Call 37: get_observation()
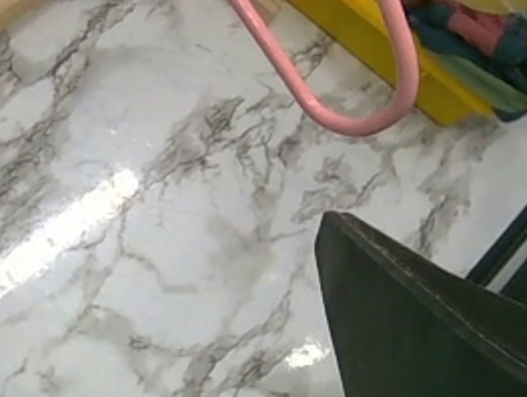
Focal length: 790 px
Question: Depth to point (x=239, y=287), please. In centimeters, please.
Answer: About 53.5 centimetres

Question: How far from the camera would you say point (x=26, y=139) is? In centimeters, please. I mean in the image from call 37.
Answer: About 50.5 centimetres

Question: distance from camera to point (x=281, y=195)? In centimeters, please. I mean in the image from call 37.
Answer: About 57.6 centimetres

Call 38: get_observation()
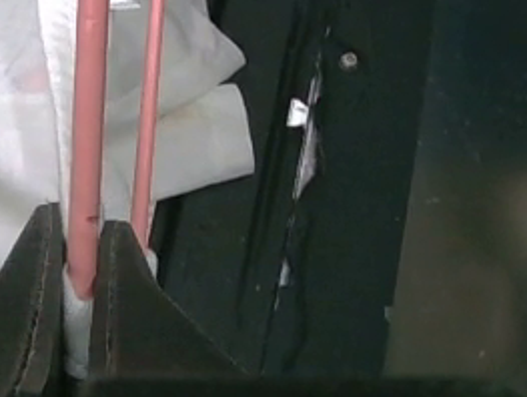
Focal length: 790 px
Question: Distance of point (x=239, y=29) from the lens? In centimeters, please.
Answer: About 44.1 centimetres

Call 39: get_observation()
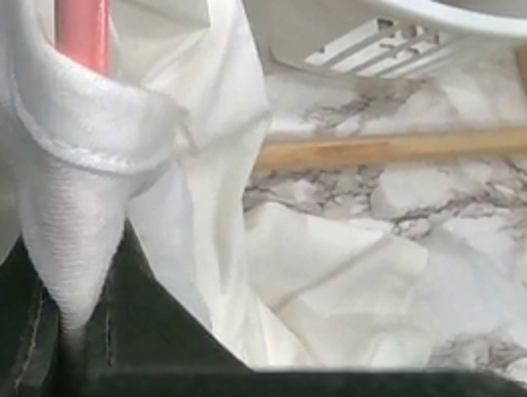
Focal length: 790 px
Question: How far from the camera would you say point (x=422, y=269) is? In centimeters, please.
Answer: About 61.3 centimetres

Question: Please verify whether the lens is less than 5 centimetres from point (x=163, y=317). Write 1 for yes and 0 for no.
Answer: 0

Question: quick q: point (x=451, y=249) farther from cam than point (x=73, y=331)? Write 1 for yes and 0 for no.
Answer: 1

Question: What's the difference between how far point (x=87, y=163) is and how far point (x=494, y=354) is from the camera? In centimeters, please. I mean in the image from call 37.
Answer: About 43.1 centimetres

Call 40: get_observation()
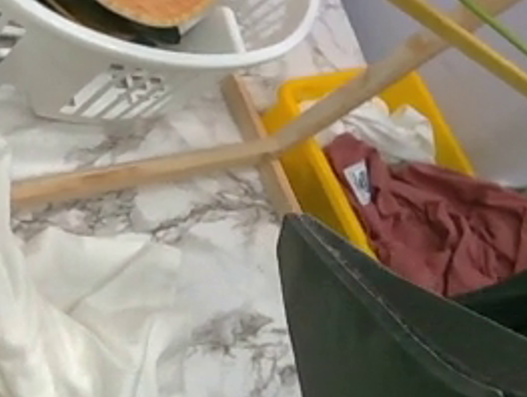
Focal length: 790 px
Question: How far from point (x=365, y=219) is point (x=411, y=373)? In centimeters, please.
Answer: About 73.9 centimetres

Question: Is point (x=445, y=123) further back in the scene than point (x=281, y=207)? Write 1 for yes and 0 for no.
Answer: 1

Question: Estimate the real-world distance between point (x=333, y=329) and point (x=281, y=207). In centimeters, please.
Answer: About 71.0 centimetres

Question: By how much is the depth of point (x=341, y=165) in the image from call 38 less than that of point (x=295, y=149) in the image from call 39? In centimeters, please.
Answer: 9.3 centimetres

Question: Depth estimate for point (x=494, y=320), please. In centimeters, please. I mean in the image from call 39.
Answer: About 63.6 centimetres

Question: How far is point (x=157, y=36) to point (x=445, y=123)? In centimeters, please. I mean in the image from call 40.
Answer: About 42.0 centimetres

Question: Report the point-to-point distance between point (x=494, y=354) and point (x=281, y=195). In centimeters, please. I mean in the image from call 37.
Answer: About 49.0 centimetres

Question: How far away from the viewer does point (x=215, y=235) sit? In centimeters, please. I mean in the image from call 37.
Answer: About 54.1 centimetres

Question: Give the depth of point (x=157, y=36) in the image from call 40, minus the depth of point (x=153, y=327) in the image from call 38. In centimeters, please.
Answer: 62.4 centimetres

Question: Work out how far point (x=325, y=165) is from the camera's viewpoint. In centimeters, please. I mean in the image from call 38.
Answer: About 44.1 centimetres

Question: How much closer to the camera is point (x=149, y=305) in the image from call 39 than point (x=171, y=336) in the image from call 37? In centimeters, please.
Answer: 40.4 centimetres

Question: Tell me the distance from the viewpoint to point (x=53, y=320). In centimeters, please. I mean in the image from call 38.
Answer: About 9.2 centimetres

